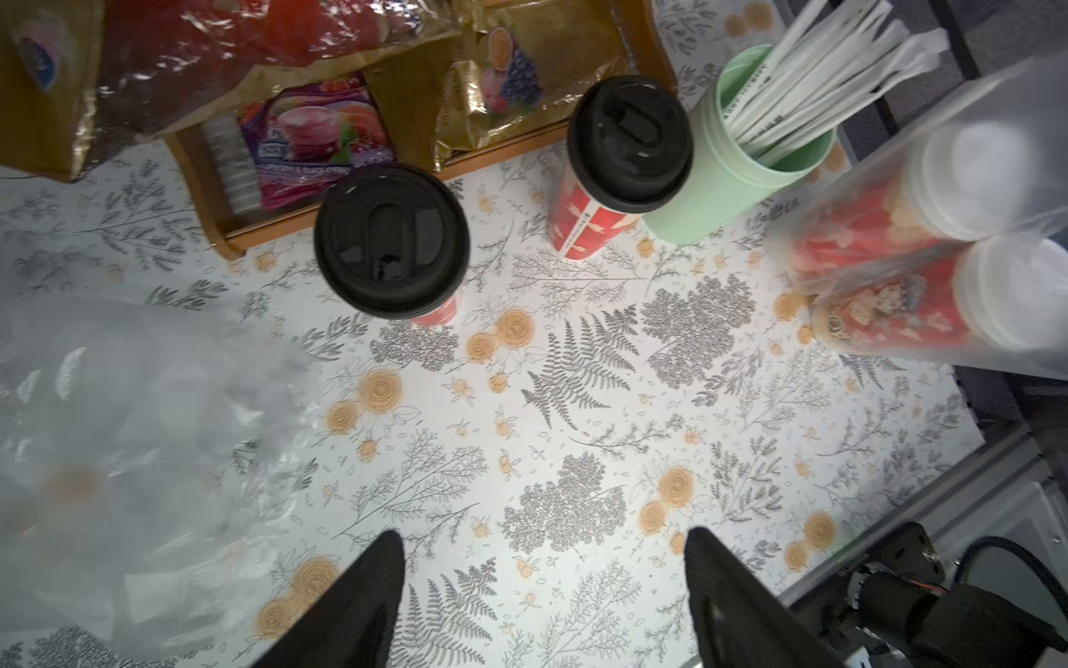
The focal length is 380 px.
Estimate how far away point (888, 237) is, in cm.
34.0
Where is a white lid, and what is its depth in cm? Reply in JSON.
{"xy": [969, 172], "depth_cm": 28.2}
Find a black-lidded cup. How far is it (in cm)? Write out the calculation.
Pixel: (391, 224)
Edges: (316, 223), (468, 259)
Span in pixels = sqrt((468 - 316)**2 + (259 - 223)**2) = 156 px
Physical span ~ 8.5 cm
Distance = focal length * physical span / span in pixels = 380 * 8.5 / 156 = 20.7 cm
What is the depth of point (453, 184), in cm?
40.2
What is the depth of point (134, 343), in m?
0.343
